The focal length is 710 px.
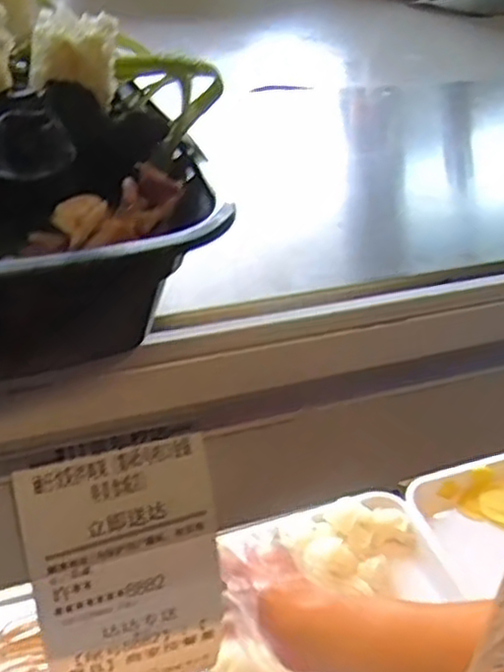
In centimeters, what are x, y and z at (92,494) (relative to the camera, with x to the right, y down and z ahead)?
(-4.6, 4.5, 21.4)

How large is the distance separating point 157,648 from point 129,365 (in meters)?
0.10

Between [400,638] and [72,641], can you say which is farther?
[400,638]

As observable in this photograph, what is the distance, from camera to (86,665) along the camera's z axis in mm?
235

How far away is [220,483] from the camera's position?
230 mm

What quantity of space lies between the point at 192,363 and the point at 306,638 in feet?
1.37

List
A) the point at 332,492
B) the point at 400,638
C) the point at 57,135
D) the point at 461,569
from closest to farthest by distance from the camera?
1. the point at 57,135
2. the point at 332,492
3. the point at 400,638
4. the point at 461,569

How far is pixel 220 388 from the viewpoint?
0.691ft

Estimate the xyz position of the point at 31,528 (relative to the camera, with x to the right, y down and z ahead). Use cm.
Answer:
(-6.2, 5.3, 20.8)

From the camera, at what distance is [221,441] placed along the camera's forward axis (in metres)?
0.23

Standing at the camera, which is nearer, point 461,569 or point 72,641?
point 72,641

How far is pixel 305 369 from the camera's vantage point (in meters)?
0.22

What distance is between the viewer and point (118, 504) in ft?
0.71

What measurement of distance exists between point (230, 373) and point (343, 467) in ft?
0.20

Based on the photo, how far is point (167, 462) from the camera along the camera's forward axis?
0.728 ft

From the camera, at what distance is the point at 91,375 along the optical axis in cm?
19.7

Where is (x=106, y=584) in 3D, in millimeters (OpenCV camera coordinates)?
(-43, 73, 220)

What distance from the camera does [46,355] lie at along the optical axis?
19.1 centimetres

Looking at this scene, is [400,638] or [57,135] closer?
[57,135]

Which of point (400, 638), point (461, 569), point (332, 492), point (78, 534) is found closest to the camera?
point (78, 534)

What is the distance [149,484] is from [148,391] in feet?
0.11

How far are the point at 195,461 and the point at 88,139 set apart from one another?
10.2 centimetres

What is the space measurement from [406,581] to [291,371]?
2.267 feet
